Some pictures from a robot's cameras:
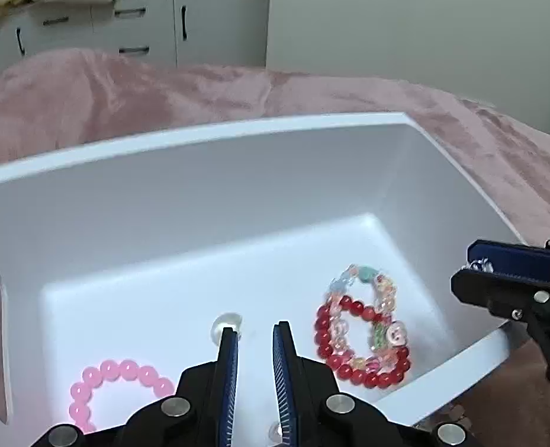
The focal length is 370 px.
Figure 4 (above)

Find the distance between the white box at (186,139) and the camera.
194 mm
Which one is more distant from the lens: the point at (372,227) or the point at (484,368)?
the point at (372,227)
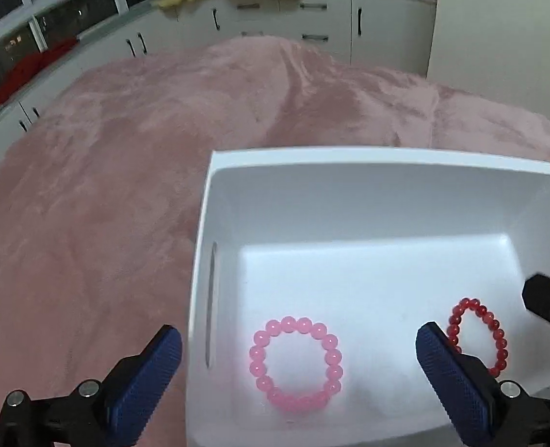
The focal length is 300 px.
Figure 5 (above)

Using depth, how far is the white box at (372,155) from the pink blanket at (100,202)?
260 mm
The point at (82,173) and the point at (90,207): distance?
77 mm
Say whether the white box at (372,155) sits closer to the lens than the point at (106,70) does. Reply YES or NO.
YES
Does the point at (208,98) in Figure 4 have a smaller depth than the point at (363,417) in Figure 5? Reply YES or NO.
NO
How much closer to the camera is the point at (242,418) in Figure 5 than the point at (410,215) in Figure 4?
94 mm
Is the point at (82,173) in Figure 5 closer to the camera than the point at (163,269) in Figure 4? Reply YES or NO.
NO
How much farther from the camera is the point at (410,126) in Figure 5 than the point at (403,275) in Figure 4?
61 mm
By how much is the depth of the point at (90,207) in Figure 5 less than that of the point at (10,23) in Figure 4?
836 mm
